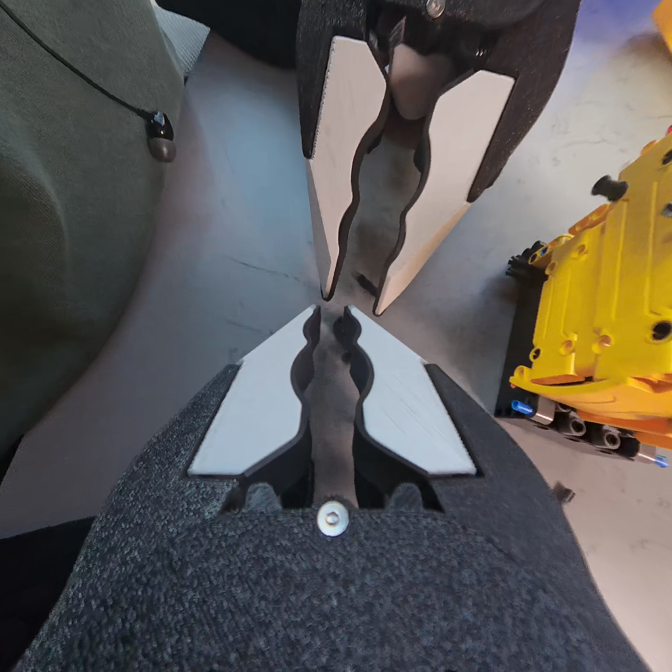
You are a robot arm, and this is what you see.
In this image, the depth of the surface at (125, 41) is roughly 13 cm.
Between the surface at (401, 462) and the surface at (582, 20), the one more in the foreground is the surface at (401, 462).
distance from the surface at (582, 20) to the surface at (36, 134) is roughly 42 cm
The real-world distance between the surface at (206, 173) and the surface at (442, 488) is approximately 22 cm.
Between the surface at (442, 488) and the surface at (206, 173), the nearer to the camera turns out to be the surface at (442, 488).
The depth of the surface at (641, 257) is 9 cm.
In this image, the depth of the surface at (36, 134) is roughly 10 cm.
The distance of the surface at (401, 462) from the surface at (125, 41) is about 21 cm.
